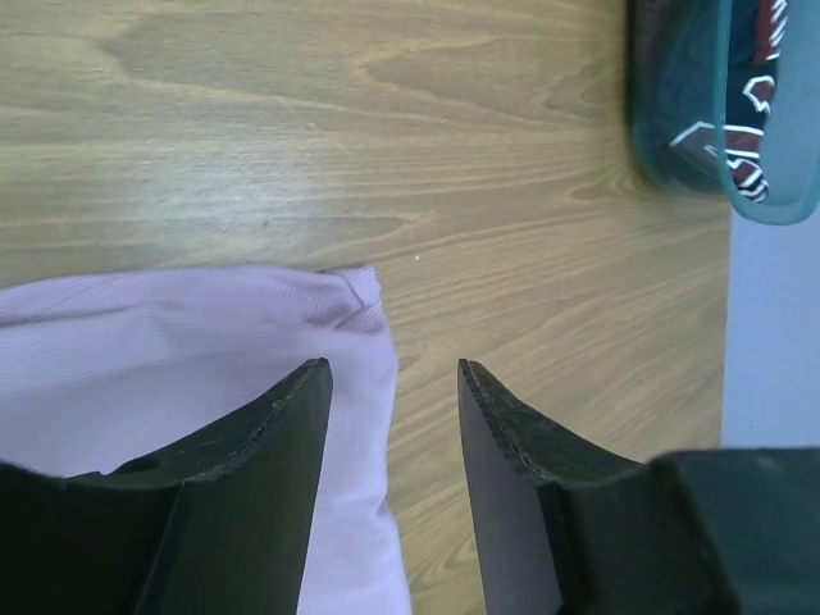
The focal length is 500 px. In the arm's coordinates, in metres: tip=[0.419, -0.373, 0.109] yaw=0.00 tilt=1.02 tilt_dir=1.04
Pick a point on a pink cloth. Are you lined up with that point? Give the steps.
Pink cloth: at (121, 364)
Where the gripper would land, going straight down: (271, 342)
Offset right in the picture ≈ -0.058 m
Offset up in the picture ≈ -0.003 m
Picture right, in the arm's axes = (cos(yaw), sin(yaw)) = (cos(0.00), sin(0.00)) = (1.000, 0.000)
Picture up, in the arm's axes = (-sin(yaw), cos(yaw)) = (0.000, 1.000)
Move = offset right * picture right + offset up * picture up = -0.058 * (1.000, 0.000) + (-0.003) * (0.000, 1.000) = (-0.058, -0.003) m
New position = tip + move = (0.419, -0.373) + (-0.058, -0.003) = (0.361, -0.376) m
Length of the move = sqrt((-0.058)^2 + (-0.003)^2) = 0.058 m
Lined up (within 0.02 m)? 0.058 >= 0.02, so no
